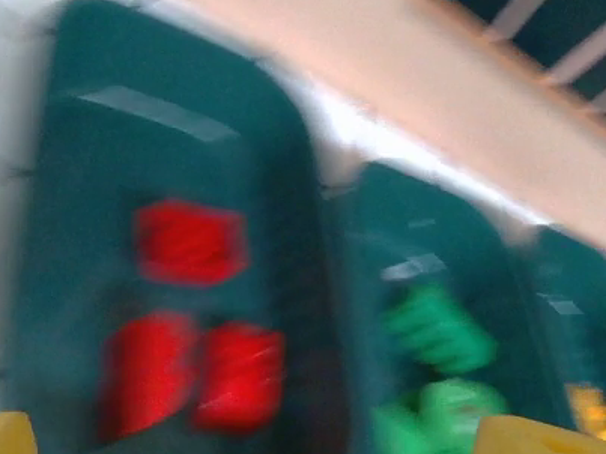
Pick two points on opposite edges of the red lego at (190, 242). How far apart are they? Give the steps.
Real size ≈ 4.2 cm
Endpoints: (187, 285), (194, 205)
Apparent size = sqrt((194 - 187)^2 + (285 - 205)^2) = 80 px
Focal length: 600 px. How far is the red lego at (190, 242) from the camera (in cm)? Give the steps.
Distance = focal length * real size / apparent size = 600 * 4.2 / 80 = 31.5 cm
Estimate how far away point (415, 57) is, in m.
0.462
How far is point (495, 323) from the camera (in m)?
0.412
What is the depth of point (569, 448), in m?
0.078
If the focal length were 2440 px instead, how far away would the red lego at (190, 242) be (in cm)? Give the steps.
Distance = focal length * real size / apparent size = 2440 * 4.2 / 80 = 128.1 cm
